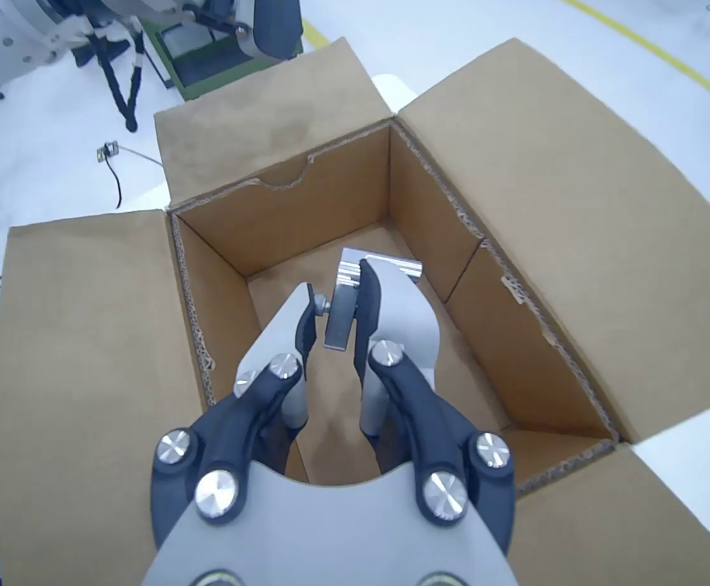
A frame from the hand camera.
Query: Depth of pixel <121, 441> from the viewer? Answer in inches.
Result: 6.9 in from the camera.
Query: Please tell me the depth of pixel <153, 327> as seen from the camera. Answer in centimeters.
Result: It's roughly 21.4 cm from the lens.
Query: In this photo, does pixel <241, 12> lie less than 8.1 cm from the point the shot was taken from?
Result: No
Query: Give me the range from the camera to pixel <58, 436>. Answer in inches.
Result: The depth is 6.4 in.
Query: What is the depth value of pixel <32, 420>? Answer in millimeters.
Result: It's about 162 mm away.
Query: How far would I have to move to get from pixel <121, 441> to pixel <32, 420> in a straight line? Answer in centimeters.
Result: I'd say 5.5 cm.
